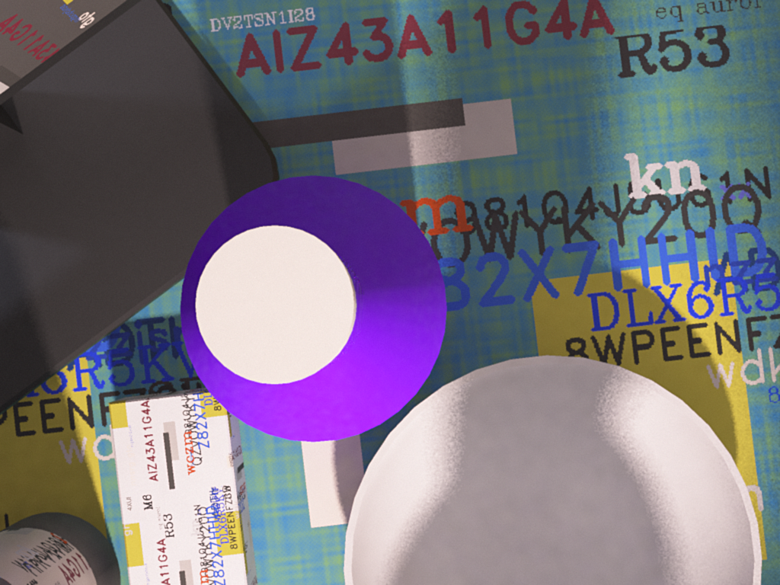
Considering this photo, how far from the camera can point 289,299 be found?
0.23 meters

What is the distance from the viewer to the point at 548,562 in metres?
0.52

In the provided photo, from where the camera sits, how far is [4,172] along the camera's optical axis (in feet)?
1.71

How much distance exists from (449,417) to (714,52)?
199mm

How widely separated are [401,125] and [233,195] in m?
0.08

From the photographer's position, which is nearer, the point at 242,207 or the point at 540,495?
the point at 242,207

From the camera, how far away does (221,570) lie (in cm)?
49.3

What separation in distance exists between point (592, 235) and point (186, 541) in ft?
0.71

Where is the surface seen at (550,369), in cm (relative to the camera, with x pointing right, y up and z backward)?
(6.6, -3.2, -49.5)

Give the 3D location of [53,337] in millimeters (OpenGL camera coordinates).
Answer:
(-145, -20, -519)

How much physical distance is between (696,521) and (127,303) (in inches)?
10.24

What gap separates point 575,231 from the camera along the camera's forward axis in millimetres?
530

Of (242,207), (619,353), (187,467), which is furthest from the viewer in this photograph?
(619,353)

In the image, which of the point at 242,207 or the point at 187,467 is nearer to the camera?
the point at 242,207

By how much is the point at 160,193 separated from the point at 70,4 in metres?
0.13

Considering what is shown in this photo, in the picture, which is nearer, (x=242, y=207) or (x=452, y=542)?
(x=242, y=207)

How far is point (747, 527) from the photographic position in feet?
1.60

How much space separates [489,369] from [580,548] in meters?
0.10

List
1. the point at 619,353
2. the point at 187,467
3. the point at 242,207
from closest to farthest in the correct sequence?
the point at 242,207
the point at 187,467
the point at 619,353

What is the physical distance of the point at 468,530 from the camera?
20.61 inches

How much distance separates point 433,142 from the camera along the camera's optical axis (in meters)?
0.53

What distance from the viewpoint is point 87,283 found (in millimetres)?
520

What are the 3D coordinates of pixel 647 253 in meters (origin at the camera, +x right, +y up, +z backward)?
(0.113, 0.017, -0.530)
